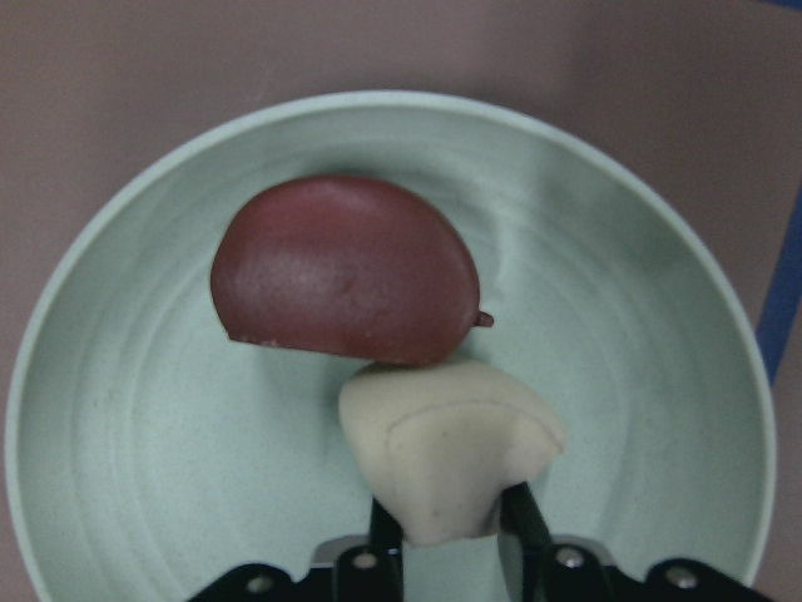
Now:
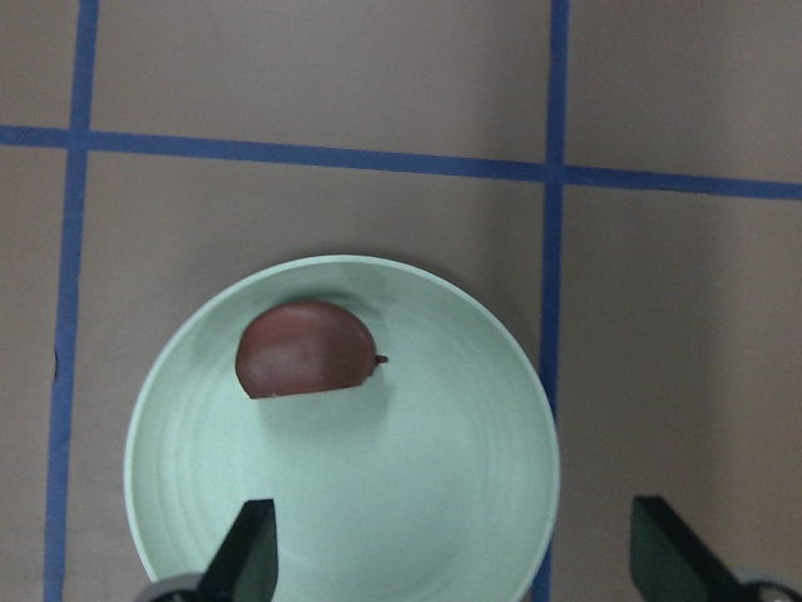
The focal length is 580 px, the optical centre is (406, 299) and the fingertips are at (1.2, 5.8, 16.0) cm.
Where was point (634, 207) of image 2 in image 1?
out of view
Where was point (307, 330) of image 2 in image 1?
[357, 236]
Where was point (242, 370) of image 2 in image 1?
[222, 287]
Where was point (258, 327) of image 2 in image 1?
[265, 213]
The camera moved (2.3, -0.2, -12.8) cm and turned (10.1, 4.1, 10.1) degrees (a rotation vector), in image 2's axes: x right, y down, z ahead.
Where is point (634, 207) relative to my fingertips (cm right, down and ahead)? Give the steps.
Match in image 1: out of view, so can't triangulate
Depth by eye ~ 30.9 cm
Right of the camera = (x - centre x) * depth / focal length = (634 - 406) * 30.9 / 580 = 12.1 cm
Down from the camera = (y - centre y) * depth / focal length = (207 - 299) * 30.9 / 580 = -4.9 cm
Offset = (right, down, depth) - fingertips = (12.1, -4.9, 30.9) - (1.2, 5.8, 16.0) = (10.9, -10.7, 14.9) cm
Between the fingers? no
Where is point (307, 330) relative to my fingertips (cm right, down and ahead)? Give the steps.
Match in image 1: (357, 236)
Lens distortion: small
Without the rotation = (357, 236) rotated by (-10.1, -4.1, -10.1) degrees = (314, 351)
Disparity in y = 351 - 330 = 21 px
Pixels from centre = 351 - 299 = 52 px
Depth = (focal length * move down - pixels from centre * move ahead) / disparity = (580 * (-0.2) - 52 * (-12.8)) / 21 = (-116 - (-665.6)) / 21 = 549.6 / 21 = 26.2 cm
Right of the camera = (x - centre x) * depth / focal length = (307 - 406) * 26.2 / 580 = -4.5 cm
Down from the camera = (y - centre y) * depth / focal length = (330 - 299) * 26.2 / 580 = 1.4 cm
Offset = (right, down, depth) - fingertips = (-4.5, 1.4, 26.2) - (1.2, 5.8, 16.0) = (-5.7, -4.4, 10.2) cm
Between the fingers? no
